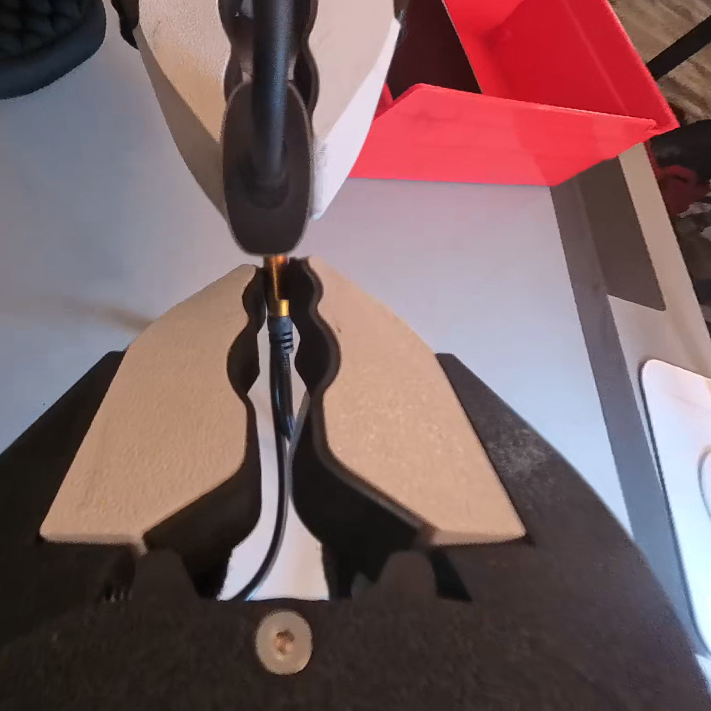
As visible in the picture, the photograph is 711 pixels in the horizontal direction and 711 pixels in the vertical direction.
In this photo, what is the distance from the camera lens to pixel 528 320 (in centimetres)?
41.1

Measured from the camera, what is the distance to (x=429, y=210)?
0.388 metres

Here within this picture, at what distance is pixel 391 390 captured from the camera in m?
0.089

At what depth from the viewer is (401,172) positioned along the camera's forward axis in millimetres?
361

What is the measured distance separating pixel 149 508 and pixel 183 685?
0.024 meters

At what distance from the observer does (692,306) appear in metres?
0.559

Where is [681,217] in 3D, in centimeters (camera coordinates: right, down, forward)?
(135.0, -61.3, 222.7)

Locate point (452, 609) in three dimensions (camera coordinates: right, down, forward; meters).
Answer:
(0.010, 0.027, 0.057)

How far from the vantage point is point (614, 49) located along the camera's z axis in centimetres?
43.2

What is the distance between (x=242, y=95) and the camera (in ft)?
0.284

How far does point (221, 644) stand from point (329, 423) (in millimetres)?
37

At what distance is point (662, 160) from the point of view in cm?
190.1

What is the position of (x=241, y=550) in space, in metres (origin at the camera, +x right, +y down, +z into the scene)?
(-0.059, 0.093, 0.239)

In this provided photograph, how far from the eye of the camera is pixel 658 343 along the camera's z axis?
1.647ft
